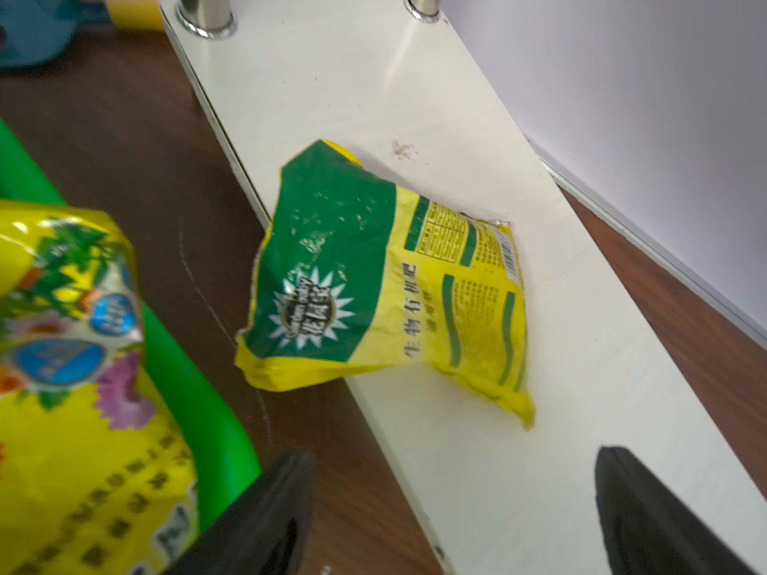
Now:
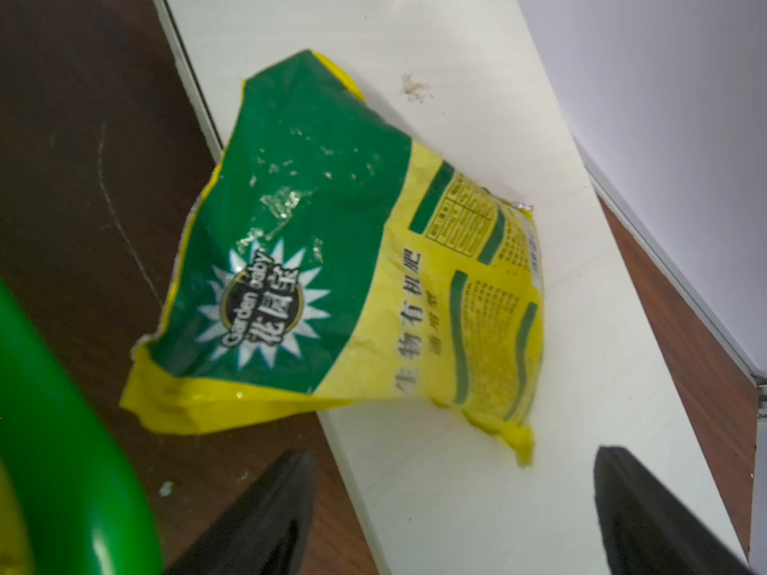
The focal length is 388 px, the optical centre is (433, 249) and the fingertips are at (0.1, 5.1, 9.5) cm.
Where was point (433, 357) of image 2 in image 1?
[431, 333]
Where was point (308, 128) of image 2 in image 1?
[325, 191]
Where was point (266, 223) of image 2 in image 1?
[305, 257]
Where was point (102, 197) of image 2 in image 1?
[185, 271]
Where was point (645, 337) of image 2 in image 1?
[634, 318]
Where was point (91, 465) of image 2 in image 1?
[217, 417]
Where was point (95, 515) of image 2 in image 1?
[223, 443]
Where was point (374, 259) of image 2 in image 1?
[381, 272]
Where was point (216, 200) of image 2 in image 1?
[271, 248]
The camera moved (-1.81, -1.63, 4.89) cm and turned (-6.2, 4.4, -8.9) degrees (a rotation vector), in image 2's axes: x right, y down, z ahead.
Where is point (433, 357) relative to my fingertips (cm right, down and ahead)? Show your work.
Same point in image 1: (431, 333)
Lens distortion: small
With the camera's turn undone = (431, 333) rotated by (6.2, -4.4, 8.9) degrees = (392, 287)
Shift in y = 287 - 357 = -70 px
Pixels from centre = 287 - 249 = 38 px
Depth = (focal length × move down - pixels from centre × move ahead) / shift = (388 × (-1.63) - 38 × 4.89) / (-70) = (-632.44 - 185.82) / (-70) = -818.26 / (-70) = 11.7 cm
Right of the camera ≈ 0.0 cm
Down from the camera ≈ 3.0 cm
Offset = (right, down, depth) - fingertips = (0.0, 3.0, 11.7) - (0.1, 5.1, 9.5) = (-0.1, -2.1, 2.2) cm
Between the fingers? no
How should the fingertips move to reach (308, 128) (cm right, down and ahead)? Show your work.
Same point in image 1: (325, 191)
Lens distortion: small
With the camera's turn undone = (325, 191) rotated by (6.2, -4.4, 8.9) degrees = (303, 126)
Shift in x = 303 - 308 = -5 px, too small to triangulate
Estimated depth ≈ 12.3 cm
Right of the camera ≈ -4.0 cm
Down from the camera ≈ -3.6 cm
Offset = (right, down, depth) - fingertips = (-4.0, -3.6, 12.3) - (0.1, 5.1, 9.5) = (-4.1, -8.7, 2.8) cm
Between the fingers? no
